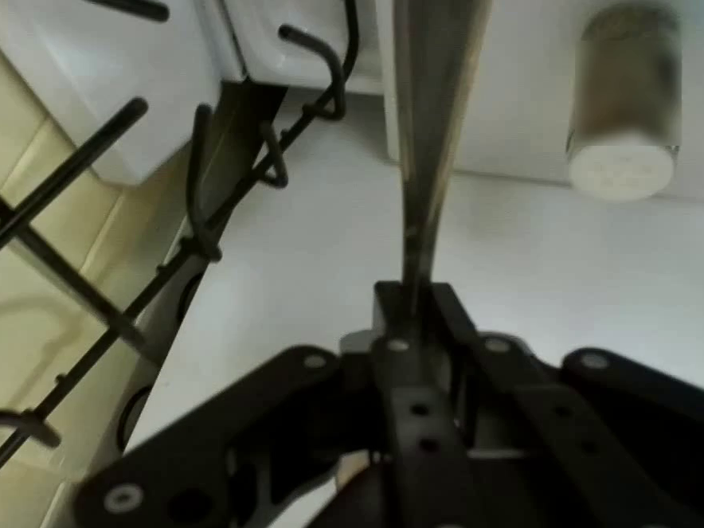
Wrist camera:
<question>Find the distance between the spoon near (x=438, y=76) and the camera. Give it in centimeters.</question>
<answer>About 14.0 cm.</answer>
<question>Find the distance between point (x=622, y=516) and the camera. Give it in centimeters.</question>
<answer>About 7.6 cm.</answer>
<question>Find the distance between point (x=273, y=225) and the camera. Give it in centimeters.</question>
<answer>About 41.7 cm.</answer>
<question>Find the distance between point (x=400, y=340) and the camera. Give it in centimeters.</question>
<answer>About 13.3 cm.</answer>
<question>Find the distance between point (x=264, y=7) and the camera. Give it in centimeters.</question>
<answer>About 34.5 cm.</answer>
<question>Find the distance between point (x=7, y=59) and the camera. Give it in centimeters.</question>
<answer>About 28.8 cm.</answer>
